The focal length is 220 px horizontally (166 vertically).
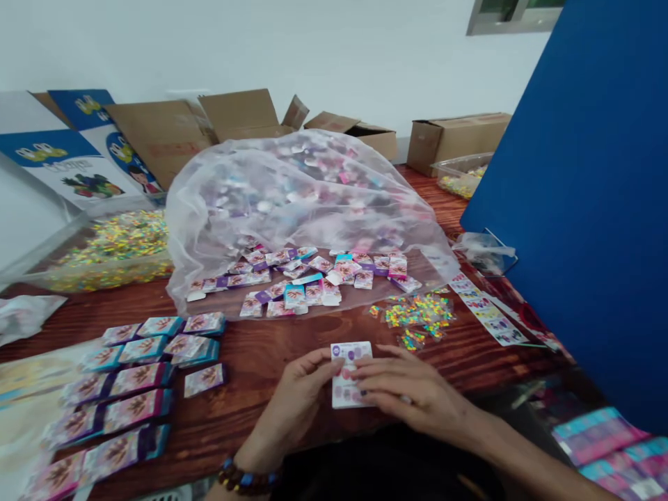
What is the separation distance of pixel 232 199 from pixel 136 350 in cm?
52.0

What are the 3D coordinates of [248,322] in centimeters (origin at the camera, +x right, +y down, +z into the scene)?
(-17.6, 19.9, 46.8)

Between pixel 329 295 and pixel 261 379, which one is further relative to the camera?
pixel 329 295

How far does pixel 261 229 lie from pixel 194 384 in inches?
18.10

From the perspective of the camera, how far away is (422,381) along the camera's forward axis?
0.22 meters

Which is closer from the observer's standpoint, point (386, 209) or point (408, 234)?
point (408, 234)

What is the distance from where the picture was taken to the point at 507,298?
459 millimetres

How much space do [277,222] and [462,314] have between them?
1.905 feet

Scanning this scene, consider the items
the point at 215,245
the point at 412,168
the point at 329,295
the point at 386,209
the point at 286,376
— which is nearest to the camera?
the point at 286,376

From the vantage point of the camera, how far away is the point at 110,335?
0.43 metres

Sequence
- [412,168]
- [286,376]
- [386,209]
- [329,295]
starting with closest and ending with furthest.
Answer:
[286,376] → [329,295] → [386,209] → [412,168]

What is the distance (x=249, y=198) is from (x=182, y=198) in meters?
0.16

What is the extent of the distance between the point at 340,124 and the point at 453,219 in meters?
0.62

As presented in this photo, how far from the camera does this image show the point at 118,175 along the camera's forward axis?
741 millimetres

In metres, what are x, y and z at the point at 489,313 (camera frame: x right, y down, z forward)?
(0.322, 0.171, 0.437)

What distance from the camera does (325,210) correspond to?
619 millimetres

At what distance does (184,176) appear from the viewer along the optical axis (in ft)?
2.04

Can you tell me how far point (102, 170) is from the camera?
712 millimetres

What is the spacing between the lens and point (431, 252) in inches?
22.40

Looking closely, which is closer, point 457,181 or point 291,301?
point 291,301

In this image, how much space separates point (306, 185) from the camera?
0.67 meters

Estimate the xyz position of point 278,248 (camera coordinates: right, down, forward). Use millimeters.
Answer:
(-148, -9, 595)

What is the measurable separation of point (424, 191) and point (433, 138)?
284mm
